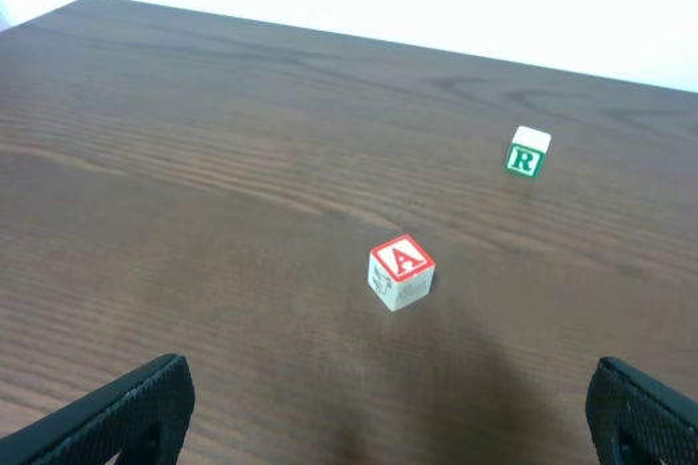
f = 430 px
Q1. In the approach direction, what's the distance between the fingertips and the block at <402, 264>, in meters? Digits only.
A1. 0.154

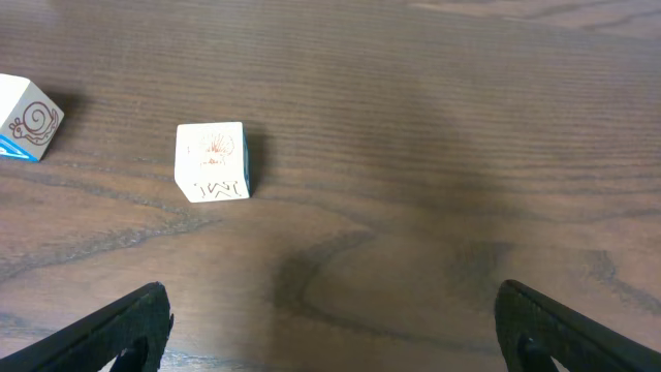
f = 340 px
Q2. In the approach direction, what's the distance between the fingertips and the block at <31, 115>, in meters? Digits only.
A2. 0.086

